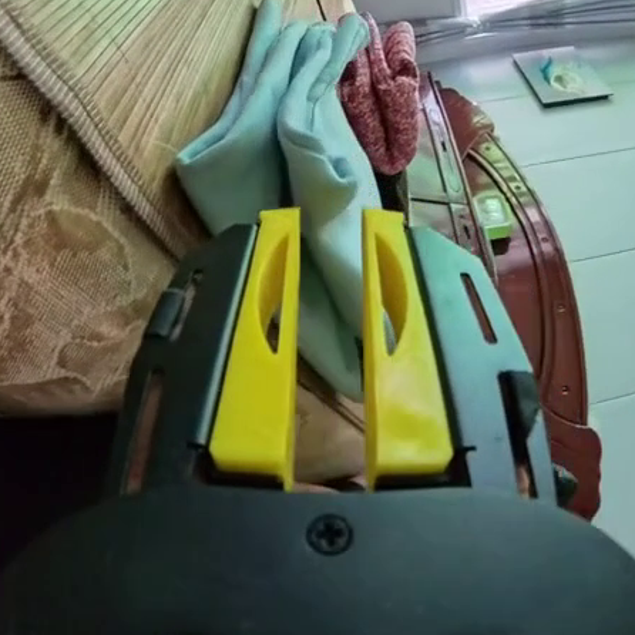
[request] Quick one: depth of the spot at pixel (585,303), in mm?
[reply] 1354 millimetres
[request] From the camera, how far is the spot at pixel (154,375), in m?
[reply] 0.080 metres
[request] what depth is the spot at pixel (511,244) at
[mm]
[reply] 1458 millimetres
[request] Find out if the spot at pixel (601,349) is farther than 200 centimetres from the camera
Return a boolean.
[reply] false
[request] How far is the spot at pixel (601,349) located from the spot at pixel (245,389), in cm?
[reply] 159.6 centimetres
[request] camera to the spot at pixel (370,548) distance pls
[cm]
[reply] 5.3 centimetres
